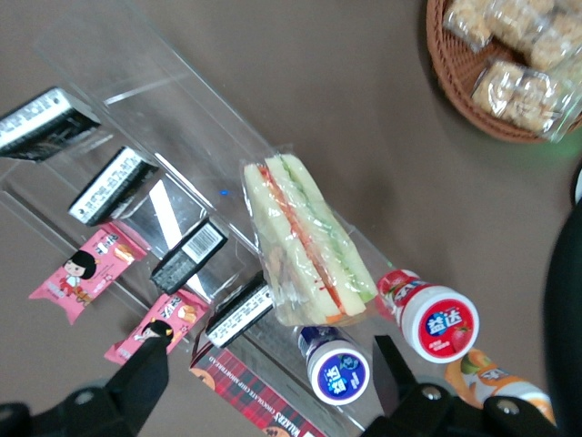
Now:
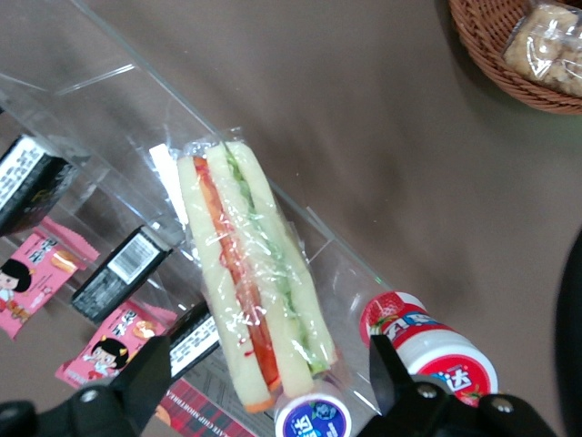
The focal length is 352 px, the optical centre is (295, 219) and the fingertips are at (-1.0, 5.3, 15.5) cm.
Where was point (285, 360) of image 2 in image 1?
[345, 293]
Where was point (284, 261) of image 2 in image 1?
[335, 233]
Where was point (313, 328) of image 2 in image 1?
[360, 273]
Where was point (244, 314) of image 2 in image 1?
[314, 265]
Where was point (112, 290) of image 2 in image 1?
[184, 268]
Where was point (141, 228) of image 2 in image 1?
[209, 219]
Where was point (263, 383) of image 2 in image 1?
[334, 304]
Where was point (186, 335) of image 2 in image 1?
[239, 306]
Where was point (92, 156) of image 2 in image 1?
[160, 167]
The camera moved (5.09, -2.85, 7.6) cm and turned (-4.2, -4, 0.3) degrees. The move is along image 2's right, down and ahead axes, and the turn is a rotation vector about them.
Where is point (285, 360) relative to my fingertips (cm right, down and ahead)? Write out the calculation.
Same point in image 1: (345, 293)
Lens distortion: small
Without the rotation = (345, 293) rotated by (4.2, 4, -0.3) degrees = (370, 267)
Parallax in y = 267 - 360 = -93 px
Pixels from centre = 267 - 219 = 48 px
Depth = (focal length * move down - pixels from centre * move ahead) / parallax = (352 * (-2.85) - 48 * 7.6) / (-93) = (-1003.2 - 364.8) / (-93) = -1368 / (-93) = 14.7 cm
Right of the camera = (x - centre x) * depth / focal length = (285 - 295) * 14.7 / 352 = -0.4 cm
Down from the camera = (y - centre y) * depth / focal length = (360 - 219) * 14.7 / 352 = 5.9 cm
From the fingertips = (right, down, depth) - fingertips = (-0.4, 5.9, 14.7) - (-1.0, 5.3, 15.5) = (0.6, 0.6, -0.8) cm
Between the fingers? yes
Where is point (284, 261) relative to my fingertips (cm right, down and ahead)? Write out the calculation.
Same point in image 1: (335, 233)
Lens distortion: small
Without the rotation = (335, 233) rotated by (4.2, 4, -0.3) degrees = (360, 207)
Parallax in x = 360 - 284 = 76 px
Pixels from centre = 360 - 295 = 65 px
Depth = (focal length * move right - pixels from centre * move ahead) / parallax = (352 * 5.09 - 65 * 7.6) / 76 = (1791.68 - 494) / 76 = 1297.68 / 76 = 17.1 cm
Right of the camera = (x - centre x) * depth / focal length = (284 - 295) * 17.1 / 352 = -0.5 cm
Down from the camera = (y - centre y) * depth / focal length = (261 - 219) * 17.1 / 352 = 2.0 cm
From the fingertips = (right, down, depth) - fingertips = (-0.5, 2.0, 17.1) - (-1.0, 5.3, 15.5) = (0.5, -3.3, 1.6) cm
Between the fingers? no
